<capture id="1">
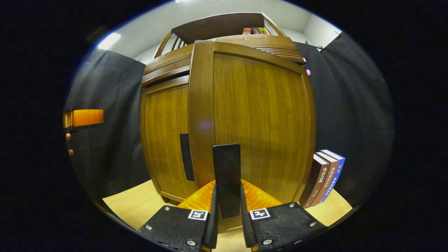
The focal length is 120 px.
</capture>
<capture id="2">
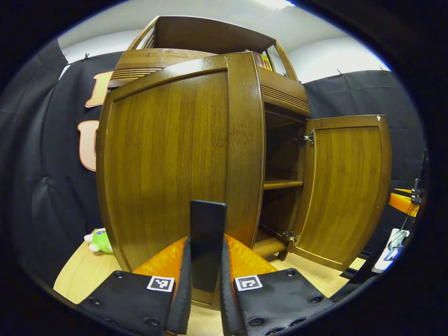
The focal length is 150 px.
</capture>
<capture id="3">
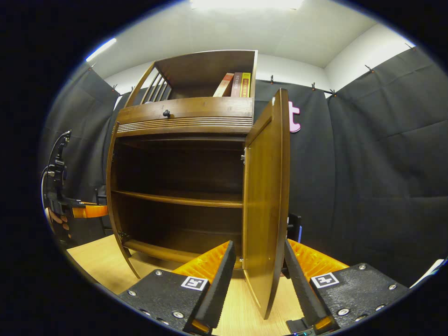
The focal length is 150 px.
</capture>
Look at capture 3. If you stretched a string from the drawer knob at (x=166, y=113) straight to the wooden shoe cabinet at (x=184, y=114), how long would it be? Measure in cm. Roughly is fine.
6 centimetres
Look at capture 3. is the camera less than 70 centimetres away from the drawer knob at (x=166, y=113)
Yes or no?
Yes
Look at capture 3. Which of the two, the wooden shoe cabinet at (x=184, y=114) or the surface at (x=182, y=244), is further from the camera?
The surface at (x=182, y=244)
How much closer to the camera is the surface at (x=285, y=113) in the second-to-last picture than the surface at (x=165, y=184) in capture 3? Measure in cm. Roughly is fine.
46 centimetres
